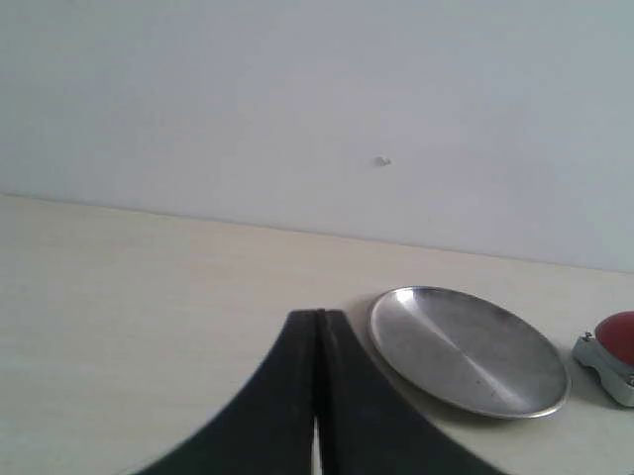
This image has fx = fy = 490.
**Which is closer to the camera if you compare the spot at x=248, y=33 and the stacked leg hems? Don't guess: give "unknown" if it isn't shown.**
unknown

**Depth estimate for the button, please. Measure in centimetres. Don't guess: give "unknown" if it isn't shown.**
approximately 48 cm

**Find a plate. Give the pixel, then the depth in centimetres. Don't guess: give "unknown" if it isn't shown.**
x=467, y=351, 50 cm

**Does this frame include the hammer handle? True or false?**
false

**Find the distance between the spot at x=48, y=75 and the camera. Measure in centimetres.**
approximately 60 cm

**Can the camera see the table right now? True or false?**
true

